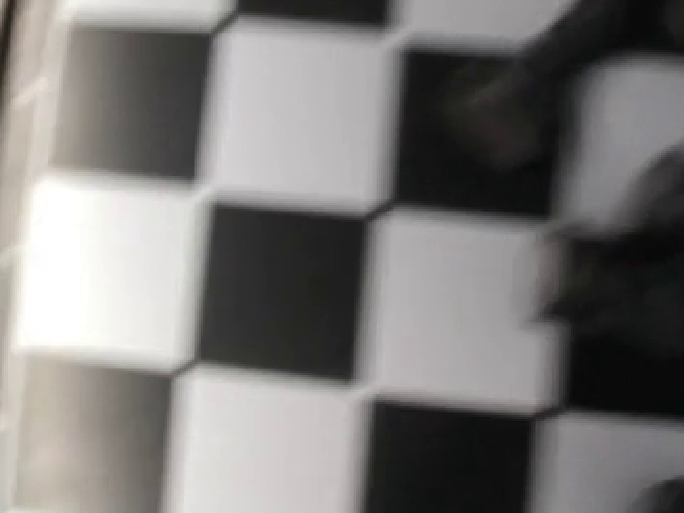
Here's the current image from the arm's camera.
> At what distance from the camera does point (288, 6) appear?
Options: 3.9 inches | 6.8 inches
6.8 inches
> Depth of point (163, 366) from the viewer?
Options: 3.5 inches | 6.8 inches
6.8 inches
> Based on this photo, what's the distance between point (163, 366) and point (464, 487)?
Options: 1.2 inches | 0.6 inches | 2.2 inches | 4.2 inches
2.2 inches
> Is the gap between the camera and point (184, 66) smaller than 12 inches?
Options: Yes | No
Yes
